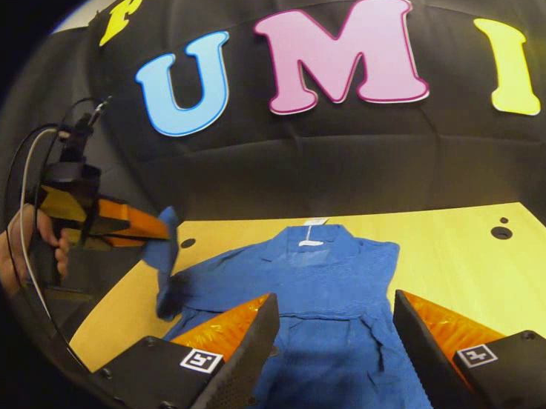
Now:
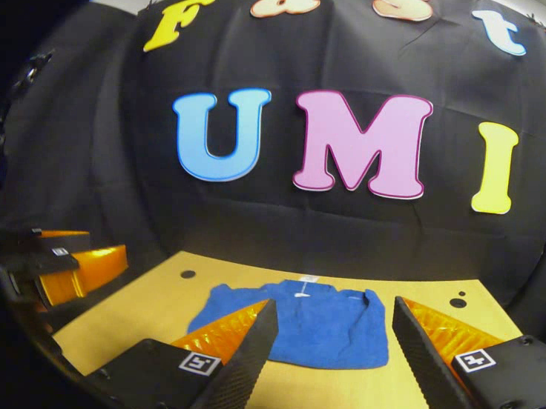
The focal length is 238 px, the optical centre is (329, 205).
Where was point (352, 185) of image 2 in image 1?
[338, 97]
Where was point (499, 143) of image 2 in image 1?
[504, 38]
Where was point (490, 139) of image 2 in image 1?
[492, 34]
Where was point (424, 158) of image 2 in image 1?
[419, 54]
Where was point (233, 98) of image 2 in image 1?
[190, 49]
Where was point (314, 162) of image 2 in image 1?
[288, 82]
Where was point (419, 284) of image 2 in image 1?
[451, 213]
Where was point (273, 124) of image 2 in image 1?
[236, 60]
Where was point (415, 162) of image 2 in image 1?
[409, 58]
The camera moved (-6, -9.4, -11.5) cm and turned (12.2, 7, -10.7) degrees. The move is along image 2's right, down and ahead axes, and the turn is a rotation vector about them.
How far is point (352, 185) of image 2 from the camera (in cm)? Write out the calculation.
In image 1: (338, 97)
Lens distortion: too large to triangulate
Estimated depth ≈ 63.2 cm
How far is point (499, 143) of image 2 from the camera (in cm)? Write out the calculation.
In image 1: (504, 38)
Lens distortion: too large to triangulate
Estimated depth ≈ 56.1 cm
